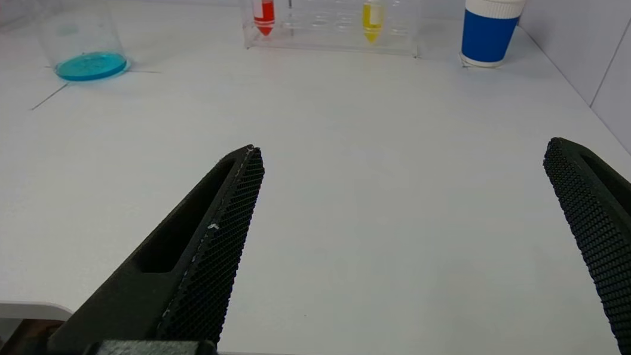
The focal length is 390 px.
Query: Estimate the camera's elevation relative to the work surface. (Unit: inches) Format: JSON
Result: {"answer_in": 8.3}
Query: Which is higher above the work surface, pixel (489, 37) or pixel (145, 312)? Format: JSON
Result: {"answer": "pixel (145, 312)"}
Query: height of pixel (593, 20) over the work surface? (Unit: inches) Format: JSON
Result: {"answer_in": 3.1}
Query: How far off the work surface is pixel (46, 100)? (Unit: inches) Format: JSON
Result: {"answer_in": 0.0}
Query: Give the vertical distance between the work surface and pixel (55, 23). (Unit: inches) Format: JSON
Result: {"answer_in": 2.5}
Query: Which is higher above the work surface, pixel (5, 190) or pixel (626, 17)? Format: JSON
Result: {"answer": "pixel (626, 17)"}
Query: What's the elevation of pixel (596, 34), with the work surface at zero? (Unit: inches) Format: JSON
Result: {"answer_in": 2.6}
